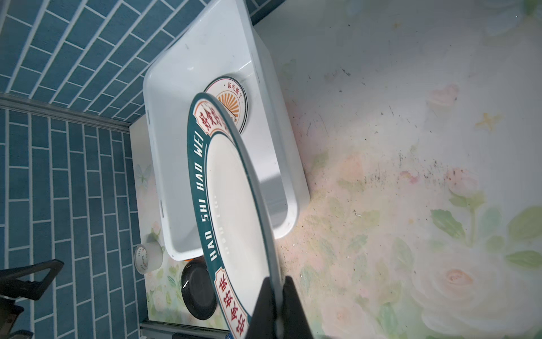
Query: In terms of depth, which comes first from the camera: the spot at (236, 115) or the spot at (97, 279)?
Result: The spot at (236, 115).
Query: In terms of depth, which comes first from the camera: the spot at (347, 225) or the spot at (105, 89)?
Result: The spot at (347, 225).
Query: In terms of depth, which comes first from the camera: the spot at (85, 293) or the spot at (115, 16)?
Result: The spot at (115, 16).
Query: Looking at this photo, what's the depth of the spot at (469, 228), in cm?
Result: 28.9 cm.
